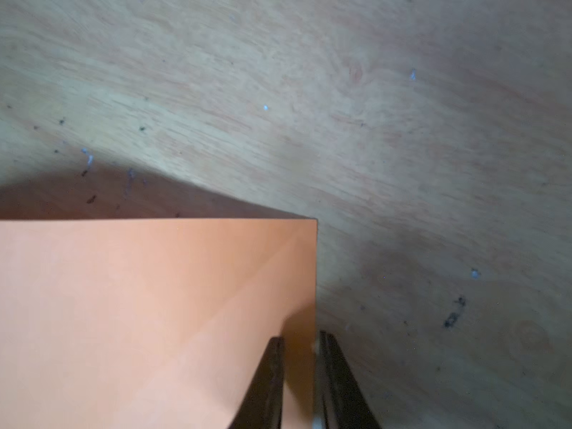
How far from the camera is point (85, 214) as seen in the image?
0.356 ft

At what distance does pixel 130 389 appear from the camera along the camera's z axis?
0.10m

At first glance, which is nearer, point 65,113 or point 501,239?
point 501,239

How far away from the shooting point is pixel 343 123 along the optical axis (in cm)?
10.5

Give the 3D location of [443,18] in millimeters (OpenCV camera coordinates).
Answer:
(72, -84, 106)

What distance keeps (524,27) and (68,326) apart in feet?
0.75

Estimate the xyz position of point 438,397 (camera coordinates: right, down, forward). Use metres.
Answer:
(0.059, 0.066, 0.091)

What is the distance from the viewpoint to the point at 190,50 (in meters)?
0.11

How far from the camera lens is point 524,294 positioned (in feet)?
0.30

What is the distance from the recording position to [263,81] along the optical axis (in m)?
0.11

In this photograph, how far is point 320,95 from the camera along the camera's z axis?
107 mm

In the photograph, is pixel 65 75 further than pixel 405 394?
Yes

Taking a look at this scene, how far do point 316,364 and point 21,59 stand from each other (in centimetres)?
18.7

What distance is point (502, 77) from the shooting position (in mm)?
101

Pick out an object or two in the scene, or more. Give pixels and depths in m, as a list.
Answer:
- bench [432, 149]: 0.100 m
- orange sheet [115, 315]: 0.098 m

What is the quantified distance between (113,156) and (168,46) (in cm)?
5.4

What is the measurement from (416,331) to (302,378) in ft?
0.16
